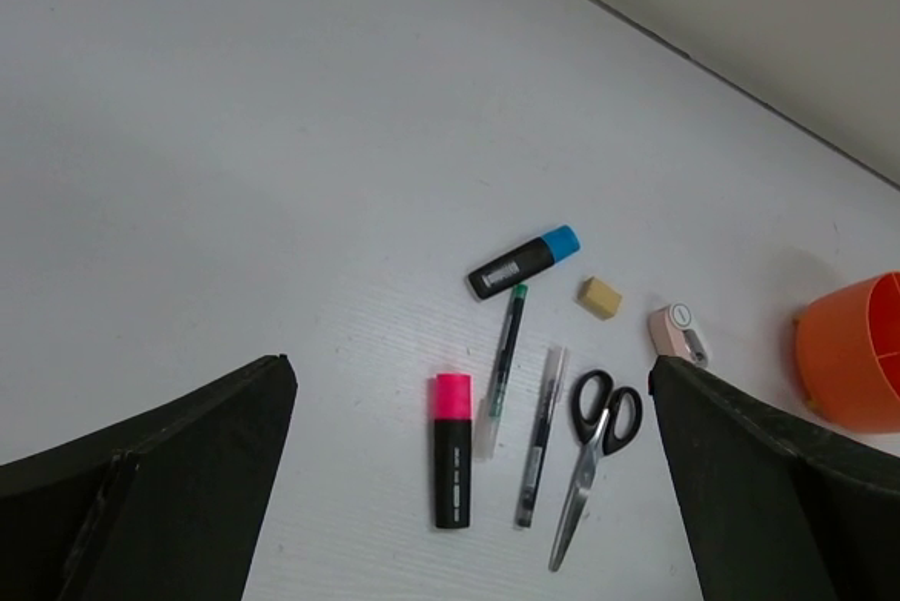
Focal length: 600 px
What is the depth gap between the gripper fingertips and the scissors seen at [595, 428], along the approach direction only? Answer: The scissors seen at [595, 428] is 14.1 centimetres ahead.
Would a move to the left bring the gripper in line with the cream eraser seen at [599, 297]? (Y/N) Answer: N.
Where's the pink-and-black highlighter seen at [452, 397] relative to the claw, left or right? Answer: I'm going with left.
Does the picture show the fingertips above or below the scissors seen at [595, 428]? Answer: In the picture, the fingertips are above the scissors seen at [595, 428].
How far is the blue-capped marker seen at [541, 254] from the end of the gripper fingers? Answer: approx 34.8 centimetres
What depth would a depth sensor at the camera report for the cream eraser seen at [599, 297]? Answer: 50.9 centimetres.
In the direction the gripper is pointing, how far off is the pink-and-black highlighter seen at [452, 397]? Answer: The pink-and-black highlighter seen at [452, 397] is 13.2 centimetres ahead.
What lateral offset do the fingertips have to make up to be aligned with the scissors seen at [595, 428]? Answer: About 8.5 centimetres to the right.
